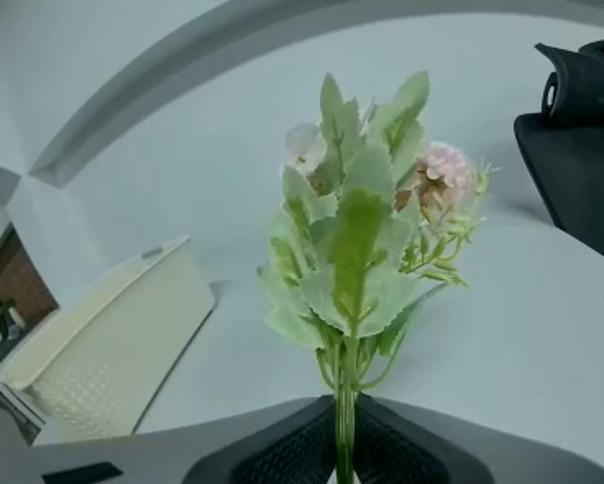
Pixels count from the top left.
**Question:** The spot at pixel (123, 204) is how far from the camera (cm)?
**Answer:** 109.3cm.

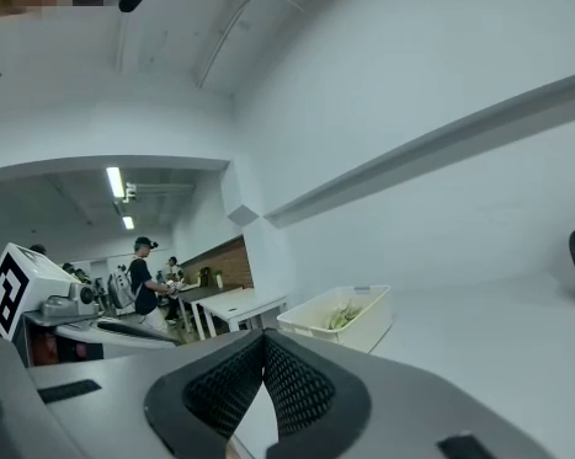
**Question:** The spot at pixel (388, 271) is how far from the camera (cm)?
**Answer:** 110.6cm.

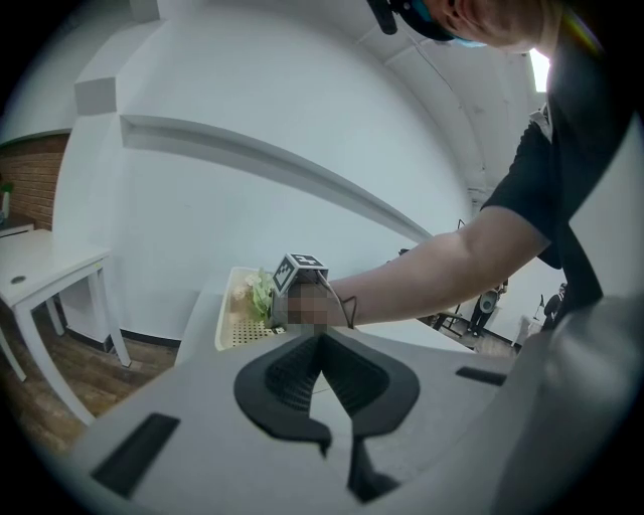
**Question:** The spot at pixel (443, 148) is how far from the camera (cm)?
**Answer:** 167.5cm.

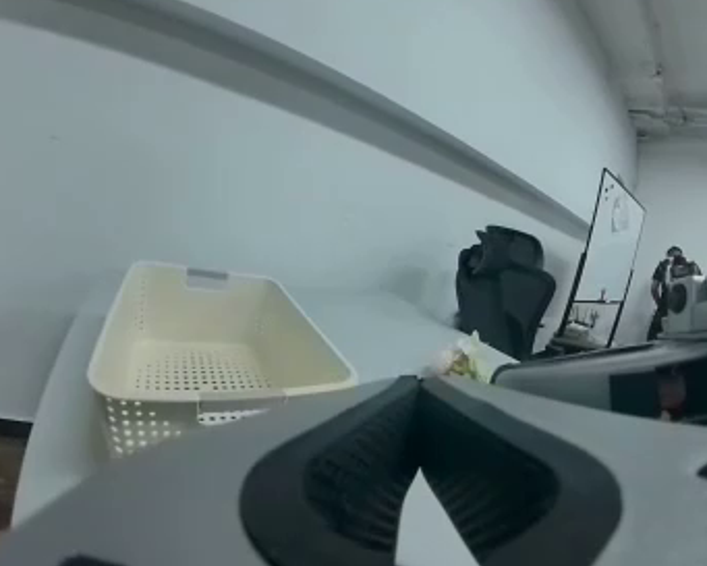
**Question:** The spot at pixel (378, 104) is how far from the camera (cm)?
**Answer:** 109.1cm.

